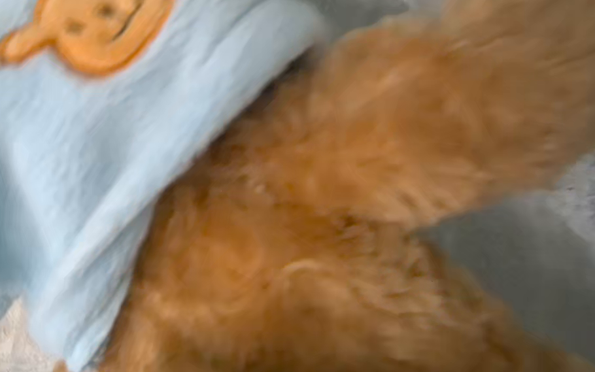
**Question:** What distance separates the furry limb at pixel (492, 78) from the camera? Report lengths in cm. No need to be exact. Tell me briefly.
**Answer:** The z-distance from the camera to the furry limb at pixel (492, 78) is 10 cm.

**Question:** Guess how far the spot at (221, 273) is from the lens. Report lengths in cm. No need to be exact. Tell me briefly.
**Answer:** The spot at (221, 273) lies at roughly 10 cm from the camera.

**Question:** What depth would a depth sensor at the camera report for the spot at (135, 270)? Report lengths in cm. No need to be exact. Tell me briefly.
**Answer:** The estimated depth of the spot at (135, 270) from the camera is 10 cm.

